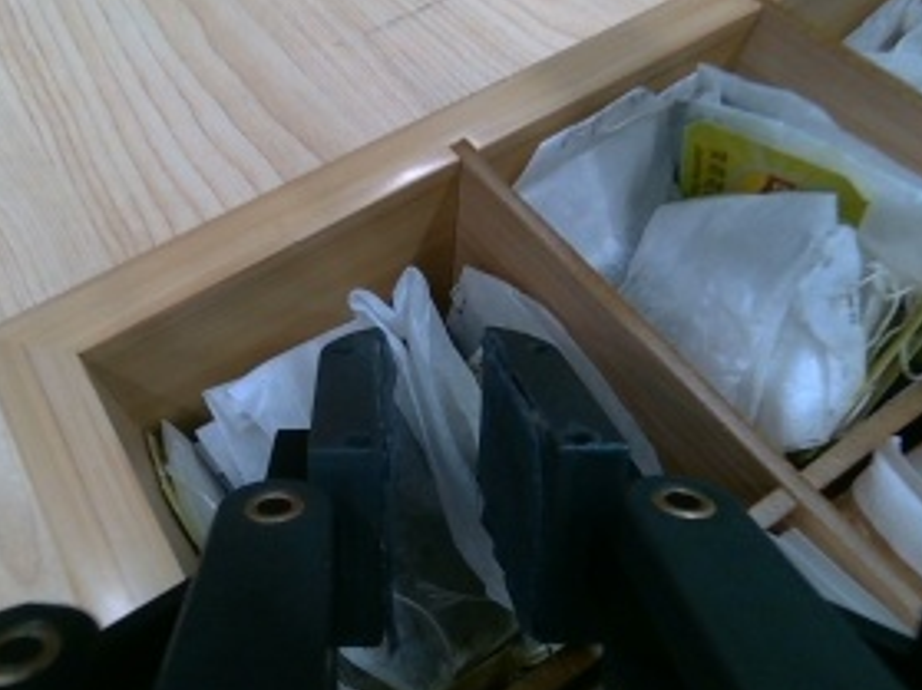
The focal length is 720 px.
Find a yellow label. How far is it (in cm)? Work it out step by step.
Pixel: (731, 163)
Edges: (684, 157), (850, 184)
Size in the image = sqrt((850 - 684)^2 + (184 - 157)^2) = 168 px
Actual size ≈ 2.8 cm
Distance = focal length * actual size / size in the image = 720 * 2.8 / 168 = 12.0 cm
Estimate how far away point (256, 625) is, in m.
0.052
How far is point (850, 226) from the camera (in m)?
0.115
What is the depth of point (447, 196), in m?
0.121
